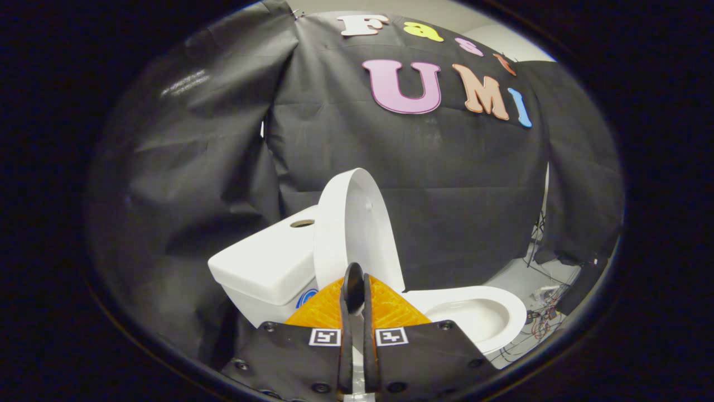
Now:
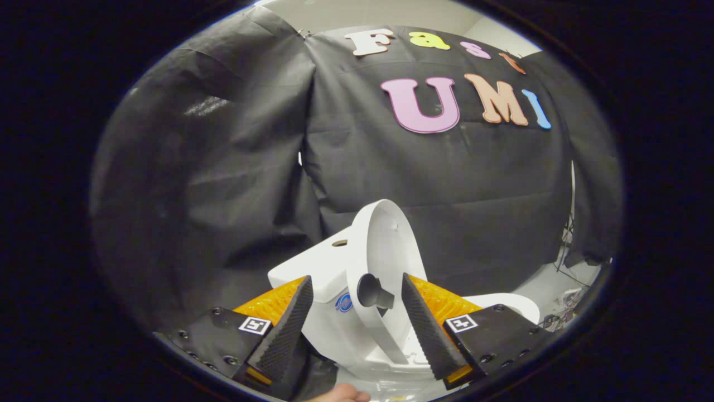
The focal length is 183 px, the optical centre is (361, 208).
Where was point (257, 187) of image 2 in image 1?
[210, 156]
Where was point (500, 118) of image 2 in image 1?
[481, 109]
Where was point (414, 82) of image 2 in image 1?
[398, 64]
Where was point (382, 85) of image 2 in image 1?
[364, 63]
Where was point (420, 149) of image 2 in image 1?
[395, 129]
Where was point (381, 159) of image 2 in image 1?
[351, 136]
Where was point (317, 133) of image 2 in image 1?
[285, 105]
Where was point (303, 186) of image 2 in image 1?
[262, 159]
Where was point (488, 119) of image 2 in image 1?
[469, 107]
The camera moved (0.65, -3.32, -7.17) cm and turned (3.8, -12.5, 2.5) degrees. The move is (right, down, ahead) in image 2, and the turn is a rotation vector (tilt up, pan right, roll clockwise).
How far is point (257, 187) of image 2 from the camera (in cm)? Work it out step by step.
In image 1: (210, 156)
Lens distortion: too large to triangulate
Depth: about 42.2 cm
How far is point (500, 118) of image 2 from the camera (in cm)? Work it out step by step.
In image 1: (481, 109)
Lens distortion: too large to triangulate
Depth: about 51.7 cm
